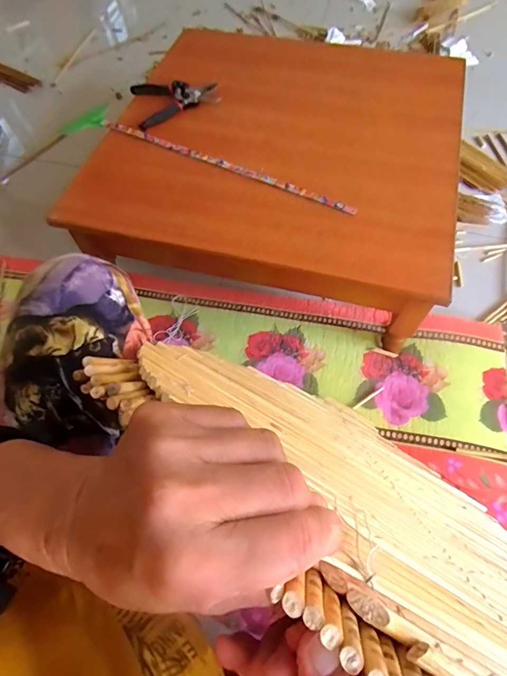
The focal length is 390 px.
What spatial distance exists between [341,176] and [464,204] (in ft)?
1.28

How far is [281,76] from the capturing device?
0.94 m

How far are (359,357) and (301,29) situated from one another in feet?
4.22

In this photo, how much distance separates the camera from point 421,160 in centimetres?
74.9

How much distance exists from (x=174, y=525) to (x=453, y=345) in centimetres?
77.8

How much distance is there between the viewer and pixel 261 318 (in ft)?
2.77

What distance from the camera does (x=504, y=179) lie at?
3.308 feet

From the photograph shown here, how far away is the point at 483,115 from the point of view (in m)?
1.12

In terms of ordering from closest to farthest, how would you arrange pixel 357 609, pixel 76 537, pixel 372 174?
pixel 357 609 < pixel 76 537 < pixel 372 174

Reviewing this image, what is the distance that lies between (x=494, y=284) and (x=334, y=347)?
1.300 feet

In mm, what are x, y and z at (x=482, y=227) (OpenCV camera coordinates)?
(546, -263, 931)

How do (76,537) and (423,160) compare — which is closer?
(76,537)

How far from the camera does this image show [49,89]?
1.25 metres

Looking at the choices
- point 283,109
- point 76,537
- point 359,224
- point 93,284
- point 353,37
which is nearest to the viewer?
point 76,537

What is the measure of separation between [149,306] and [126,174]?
0.883 ft

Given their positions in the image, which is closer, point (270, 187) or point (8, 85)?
point (270, 187)

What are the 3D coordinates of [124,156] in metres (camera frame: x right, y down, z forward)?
(-0.250, -0.352, 0.759)

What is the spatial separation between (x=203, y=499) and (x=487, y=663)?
0.441ft

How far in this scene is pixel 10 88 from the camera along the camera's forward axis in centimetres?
122.6

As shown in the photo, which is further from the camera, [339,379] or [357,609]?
[339,379]

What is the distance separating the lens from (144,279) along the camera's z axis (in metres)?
0.95

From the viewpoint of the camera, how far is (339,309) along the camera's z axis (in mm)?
846

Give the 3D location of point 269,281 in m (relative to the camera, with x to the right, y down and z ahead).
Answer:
(0.028, -0.102, 0.700)
